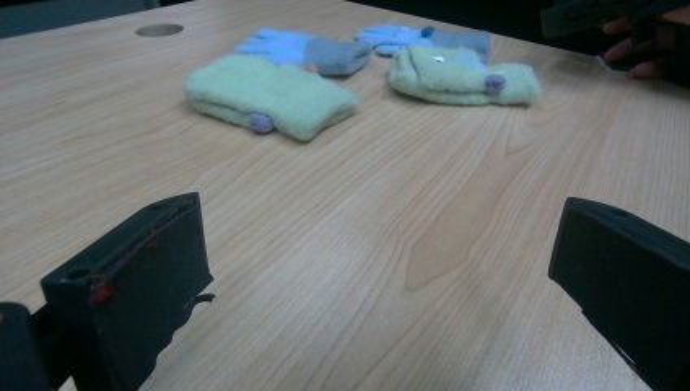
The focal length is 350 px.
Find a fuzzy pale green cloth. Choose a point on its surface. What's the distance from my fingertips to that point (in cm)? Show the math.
Where the fingertips would meet: at (375, 219), depth ≈ 11.4 cm
Fuzzy pale green cloth: at (240, 88), depth ≈ 24.1 cm
Forward = object depth − fingertip depth = 24.1 − 11.4 = 12.7 cm
Right of the fingertips ≈ -8.1 cm
Down from the fingertips ≈ -8.1 cm
Distance = √(forward² + right² + down²) = √(12.7² + (-8.1)² + (-8.1)²) = 17.1 cm
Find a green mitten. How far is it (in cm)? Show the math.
Pixel: (441, 75)
Opposite edges: (391, 71), (537, 82)
Span in the image = √((537 − 391)² + (82 − 71)²) = 146 px
True span ≈ 11.4 cm
Distance from the camera = focal length × true span / span in the image = 350 × 11.4 / 146 = 27.3 cm
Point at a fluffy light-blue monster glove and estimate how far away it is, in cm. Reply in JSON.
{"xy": [295, 48], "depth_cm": 32.9}
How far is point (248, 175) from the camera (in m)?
0.201
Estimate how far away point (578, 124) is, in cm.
26.0
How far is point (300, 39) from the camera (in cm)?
34.3
